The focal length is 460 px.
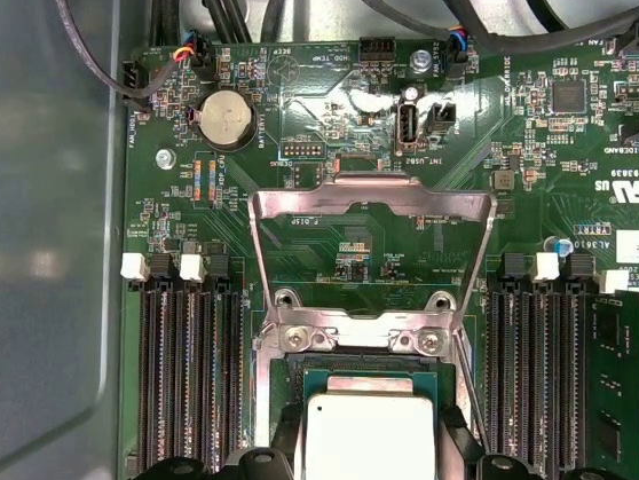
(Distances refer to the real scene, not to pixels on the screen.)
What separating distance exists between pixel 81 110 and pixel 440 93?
0.123 m

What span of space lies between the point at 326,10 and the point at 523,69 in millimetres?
80

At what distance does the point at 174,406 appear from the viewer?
0.539 feet

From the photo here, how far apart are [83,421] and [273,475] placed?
89 mm

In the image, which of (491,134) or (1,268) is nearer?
(1,268)

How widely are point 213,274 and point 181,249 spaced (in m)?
0.025

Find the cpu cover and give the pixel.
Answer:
(373, 195)

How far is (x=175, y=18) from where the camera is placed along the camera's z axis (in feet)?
0.620

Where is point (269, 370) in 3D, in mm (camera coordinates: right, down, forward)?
(-18, 47, 162)

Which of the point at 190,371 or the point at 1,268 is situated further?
the point at 190,371

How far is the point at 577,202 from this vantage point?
0.518 feet

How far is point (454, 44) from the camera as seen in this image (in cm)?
15.0

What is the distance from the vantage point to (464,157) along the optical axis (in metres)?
0.162

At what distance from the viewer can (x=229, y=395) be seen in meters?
0.163

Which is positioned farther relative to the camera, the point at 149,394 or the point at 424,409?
the point at 149,394

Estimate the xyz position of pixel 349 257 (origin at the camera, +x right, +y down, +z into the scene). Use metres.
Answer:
(0.011, 0.006, 0.163)

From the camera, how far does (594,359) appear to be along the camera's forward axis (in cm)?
14.6

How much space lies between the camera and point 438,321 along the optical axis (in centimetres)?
15.8
